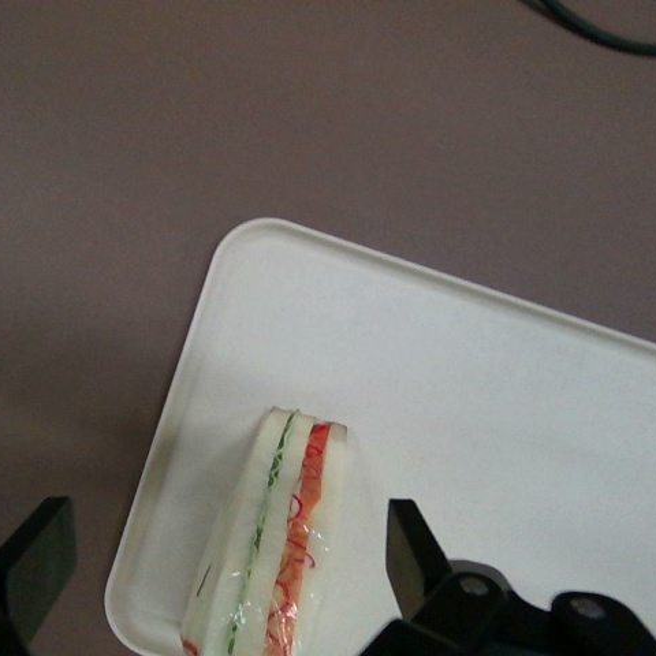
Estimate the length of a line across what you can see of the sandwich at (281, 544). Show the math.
Actual size ~ 5.2 cm
Endpoints: (225, 528), (326, 557)
Size in pixels = sqrt((326 - 225)**2 + (557 - 528)**2) = 105 px
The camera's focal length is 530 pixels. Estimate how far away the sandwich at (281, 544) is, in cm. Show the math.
Distance from the camera = focal length * actual size / size in pixels = 530 * 5.2 / 105 = 26.2 cm
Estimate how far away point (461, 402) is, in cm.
31.9
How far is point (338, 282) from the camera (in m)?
0.32
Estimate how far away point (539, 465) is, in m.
0.32
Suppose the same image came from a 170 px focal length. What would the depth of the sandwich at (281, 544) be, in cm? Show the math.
Distance from the camera = focal length * actual size / size in pixels = 170 * 5.2 / 105 = 8.4 cm
